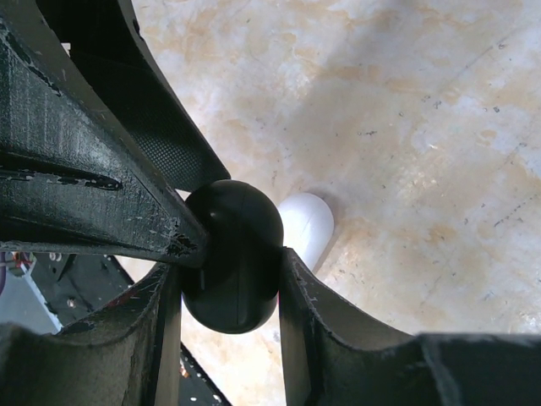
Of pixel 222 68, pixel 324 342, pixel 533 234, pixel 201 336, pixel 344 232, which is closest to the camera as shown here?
pixel 324 342

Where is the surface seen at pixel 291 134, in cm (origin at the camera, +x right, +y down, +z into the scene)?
(1.4, -4.7, 25.3)

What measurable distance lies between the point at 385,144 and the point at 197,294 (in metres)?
0.15

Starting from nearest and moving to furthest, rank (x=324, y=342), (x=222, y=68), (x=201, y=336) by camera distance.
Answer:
(x=324, y=342)
(x=222, y=68)
(x=201, y=336)

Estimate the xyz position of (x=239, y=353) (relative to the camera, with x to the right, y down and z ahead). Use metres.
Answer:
(-0.025, 0.118, 0.286)

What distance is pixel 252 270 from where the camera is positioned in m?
0.13

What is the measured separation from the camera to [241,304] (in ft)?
0.43

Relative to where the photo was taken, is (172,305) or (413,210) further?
(413,210)

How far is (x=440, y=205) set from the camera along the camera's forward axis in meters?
0.21

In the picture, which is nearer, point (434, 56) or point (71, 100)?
point (71, 100)

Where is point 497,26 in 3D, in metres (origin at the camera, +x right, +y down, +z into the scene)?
(0.117, -0.091, 0.196)

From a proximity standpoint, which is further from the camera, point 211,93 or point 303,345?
point 211,93

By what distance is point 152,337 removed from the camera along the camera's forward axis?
0.07 metres

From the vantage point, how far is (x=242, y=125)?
0.890ft

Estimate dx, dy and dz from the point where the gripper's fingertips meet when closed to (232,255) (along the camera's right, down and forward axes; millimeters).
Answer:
(1, -4, -25)

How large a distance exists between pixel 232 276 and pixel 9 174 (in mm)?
74

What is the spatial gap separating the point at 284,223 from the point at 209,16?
172 millimetres

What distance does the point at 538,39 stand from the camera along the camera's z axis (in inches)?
7.46

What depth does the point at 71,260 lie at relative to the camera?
0.37 metres

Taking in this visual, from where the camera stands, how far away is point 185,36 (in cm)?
29.0

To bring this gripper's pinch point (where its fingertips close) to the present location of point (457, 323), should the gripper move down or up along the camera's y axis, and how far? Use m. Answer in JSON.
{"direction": "down", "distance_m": 0.047}

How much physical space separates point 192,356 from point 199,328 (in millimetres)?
28

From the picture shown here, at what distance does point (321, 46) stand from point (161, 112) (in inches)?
5.28

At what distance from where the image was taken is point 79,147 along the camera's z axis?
0.10 metres

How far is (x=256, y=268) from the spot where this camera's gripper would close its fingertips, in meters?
0.02

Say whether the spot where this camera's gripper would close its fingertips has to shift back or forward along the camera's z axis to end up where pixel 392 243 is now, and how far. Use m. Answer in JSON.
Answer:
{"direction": "forward", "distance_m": 0.079}
